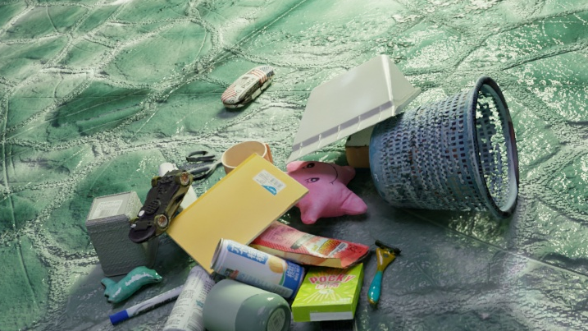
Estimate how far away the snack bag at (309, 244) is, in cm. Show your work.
Edge pixels: (260, 234), (360, 262)
Real size ~ 16.4 cm
Size in pixels = sqrt((360 - 260)**2 + (262 - 234)**2) = 104 px
Focal length ~ 750 px
Distance = focal length * real size / size in pixels = 750 * 16.4 / 104 = 118.3 cm
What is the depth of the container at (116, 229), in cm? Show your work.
Edge pixels: (100, 196), (130, 272)
Real size ~ 13.9 cm
Size in pixels = sqrt((130 - 100)**2 + (272 - 196)**2) = 82 px
Distance = focal length * real size / size in pixels = 750 * 13.9 / 82 = 127.1 cm
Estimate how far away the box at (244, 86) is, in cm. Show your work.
Edge pixels: (225, 106), (271, 66)
Real size ~ 13.9 cm
Size in pixels = sqrt((271 - 225)**2 + (106 - 66)**2) = 61 px
Distance = focal length * real size / size in pixels = 750 * 13.9 / 61 = 170.9 cm
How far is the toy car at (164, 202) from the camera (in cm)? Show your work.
Edge pixels: (177, 169), (143, 243)
Real size ~ 13.4 cm
Size in pixels = sqrt((177 - 143)**2 + (243 - 169)**2) = 81 px
Distance = focal length * real size / size in pixels = 750 * 13.4 / 81 = 124.1 cm
